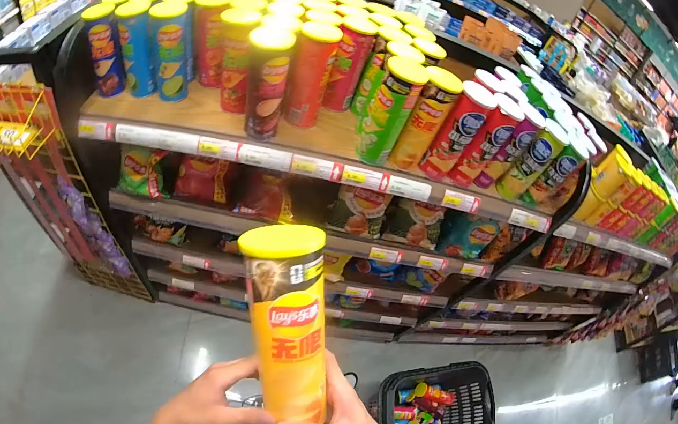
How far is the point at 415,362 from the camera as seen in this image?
1.807 metres

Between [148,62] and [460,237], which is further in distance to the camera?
[460,237]

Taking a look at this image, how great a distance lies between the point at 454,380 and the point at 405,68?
1467 millimetres

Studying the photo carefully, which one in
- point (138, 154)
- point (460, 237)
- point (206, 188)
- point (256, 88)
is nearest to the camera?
point (256, 88)

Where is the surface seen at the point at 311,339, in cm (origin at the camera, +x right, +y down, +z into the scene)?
(-2.2, 10.7, 26.1)

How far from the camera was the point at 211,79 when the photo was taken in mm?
630

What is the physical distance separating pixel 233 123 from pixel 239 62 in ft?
0.421

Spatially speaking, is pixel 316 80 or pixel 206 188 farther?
pixel 206 188

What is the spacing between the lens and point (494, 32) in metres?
0.996

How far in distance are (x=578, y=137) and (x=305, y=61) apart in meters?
0.642

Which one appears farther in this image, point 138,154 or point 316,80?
point 138,154

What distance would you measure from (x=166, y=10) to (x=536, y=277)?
1.384 metres

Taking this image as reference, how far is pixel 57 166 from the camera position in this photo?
585mm

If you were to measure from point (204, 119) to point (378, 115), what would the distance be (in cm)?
33.2

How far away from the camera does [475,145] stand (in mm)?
604

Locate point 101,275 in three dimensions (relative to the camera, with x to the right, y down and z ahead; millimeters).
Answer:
(-1018, 283, 1140)

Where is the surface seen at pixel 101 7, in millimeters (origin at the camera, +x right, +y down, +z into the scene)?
(-445, -401, 420)

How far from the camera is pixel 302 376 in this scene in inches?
10.41

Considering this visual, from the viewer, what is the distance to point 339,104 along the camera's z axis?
699 millimetres

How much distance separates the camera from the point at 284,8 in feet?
1.736

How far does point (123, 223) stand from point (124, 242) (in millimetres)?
98

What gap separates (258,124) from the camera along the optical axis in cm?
56.5

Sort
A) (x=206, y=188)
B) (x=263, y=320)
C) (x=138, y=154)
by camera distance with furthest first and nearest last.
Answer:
(x=206, y=188)
(x=138, y=154)
(x=263, y=320)
